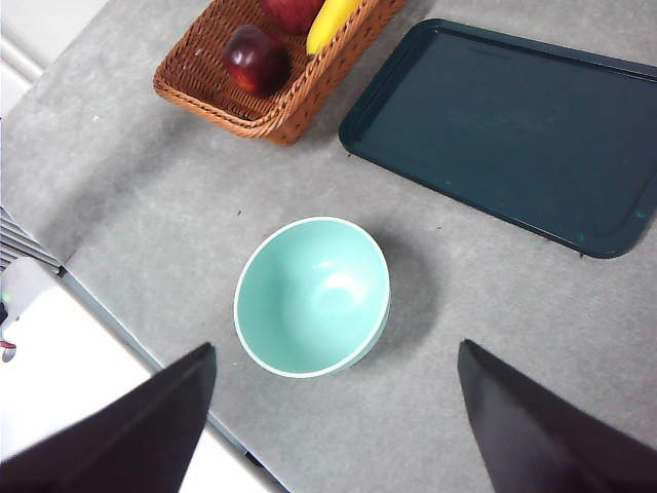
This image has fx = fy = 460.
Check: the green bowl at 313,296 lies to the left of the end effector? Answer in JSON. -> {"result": true}
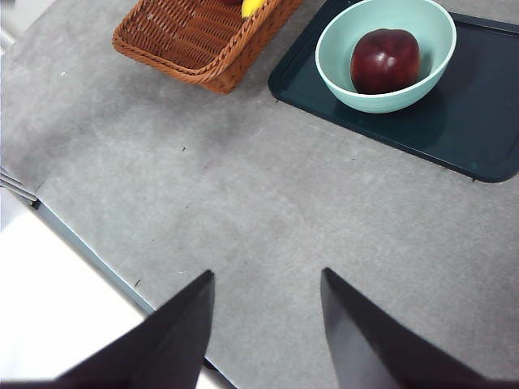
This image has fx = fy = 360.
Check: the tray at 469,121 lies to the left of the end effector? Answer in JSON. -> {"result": false}
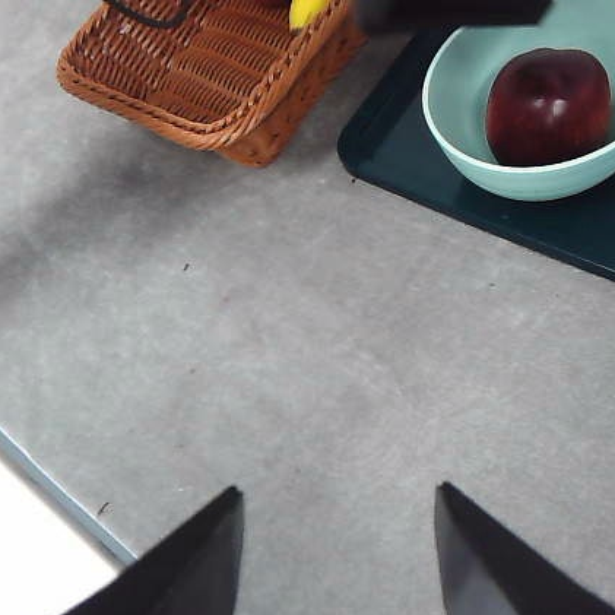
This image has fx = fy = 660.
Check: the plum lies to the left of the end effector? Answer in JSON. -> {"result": false}
